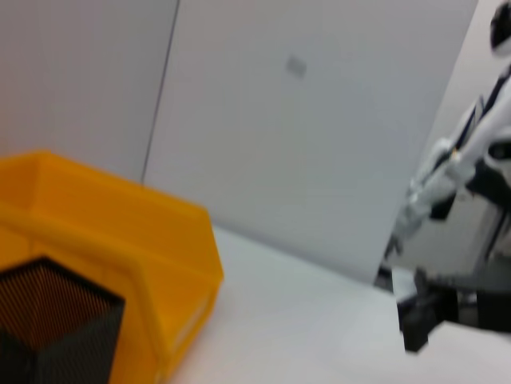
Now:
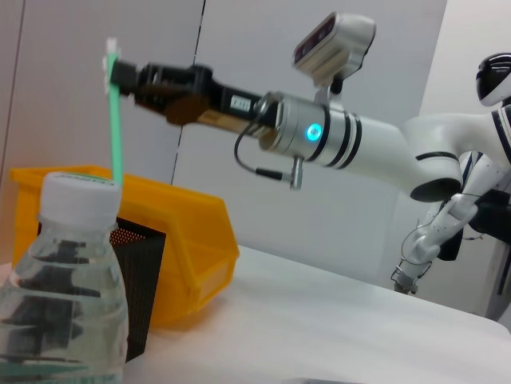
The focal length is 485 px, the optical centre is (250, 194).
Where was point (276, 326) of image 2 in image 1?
[265, 367]
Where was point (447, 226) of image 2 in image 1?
[442, 186]
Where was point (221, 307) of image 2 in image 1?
[200, 338]
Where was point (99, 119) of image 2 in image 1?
[53, 89]
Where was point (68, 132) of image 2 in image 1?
[10, 110]
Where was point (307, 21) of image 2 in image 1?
out of view
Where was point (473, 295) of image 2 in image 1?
[457, 253]
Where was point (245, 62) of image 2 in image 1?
[241, 12]
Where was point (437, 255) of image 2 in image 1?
[428, 215]
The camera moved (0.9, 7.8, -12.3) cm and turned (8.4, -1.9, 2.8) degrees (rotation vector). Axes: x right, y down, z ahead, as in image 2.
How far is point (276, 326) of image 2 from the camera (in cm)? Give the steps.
Same point in image 1: (265, 367)
Lens distortion: small
Corrected for the turn = (265, 367) rotated by (-8.4, 1.9, -2.8) degrees = (294, 451)
Disparity in y = 451 − 326 = 125 px
Pixels from centre = 451 − 194 = 257 px
Depth = (focal length × move down − pixels from centre × move ahead) / disparity = (485 × 7.8 − 257 × (-12.3)) / 125 = (3783 − (-3161.1)) / 125 = 6944.1 / 125 = 55.6 cm
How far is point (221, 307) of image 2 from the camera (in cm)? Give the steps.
Same point in image 1: (200, 338)
Lens distortion: small
Corrected for the turn = (200, 338) rotated by (-8.4, 1.9, -2.8) degrees = (223, 421)
Disparity in y = 421 − 307 = 114 px
Pixels from centre = 421 − 194 = 227 px
Depth = (focal length × move down − pixels from centre × move ahead) / disparity = (485 × 7.8 − 227 × (-12.3)) / 114 = (3783 − (-2792.1)) / 114 = 6575.1 / 114 = 57.7 cm
